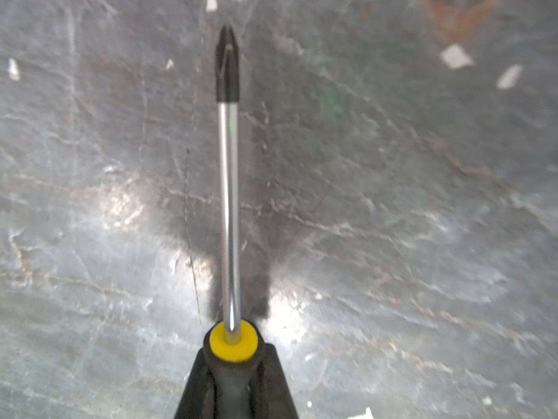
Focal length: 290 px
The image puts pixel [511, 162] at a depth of 0.085 m.
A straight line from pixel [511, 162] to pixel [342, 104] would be 0.048 m long.
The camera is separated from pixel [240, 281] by 0.089 m.
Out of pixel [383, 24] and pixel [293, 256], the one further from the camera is pixel [293, 256].
